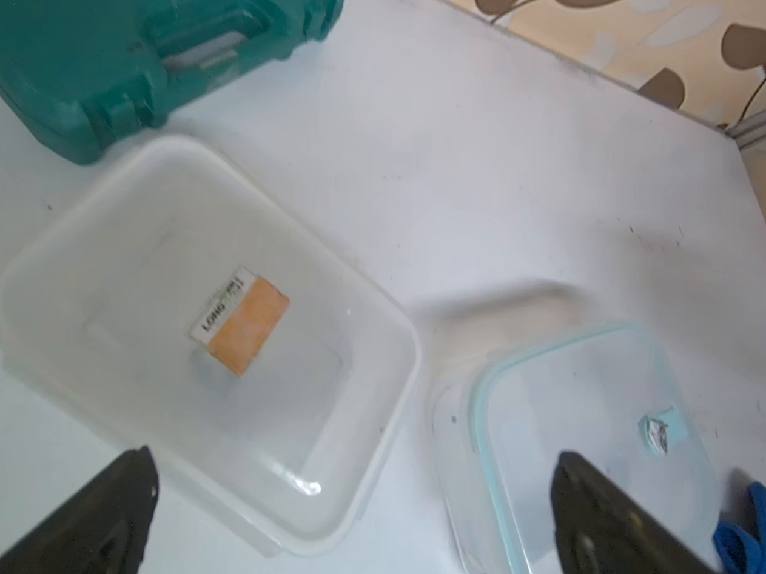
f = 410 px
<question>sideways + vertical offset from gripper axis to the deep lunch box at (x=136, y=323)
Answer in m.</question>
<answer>left 0.126, down 0.058</answer>
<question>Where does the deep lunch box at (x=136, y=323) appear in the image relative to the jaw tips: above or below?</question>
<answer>above</answer>
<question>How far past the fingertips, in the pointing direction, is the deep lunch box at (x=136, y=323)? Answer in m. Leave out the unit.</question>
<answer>0.129</answer>
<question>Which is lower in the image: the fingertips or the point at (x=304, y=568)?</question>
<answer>the point at (x=304, y=568)</answer>
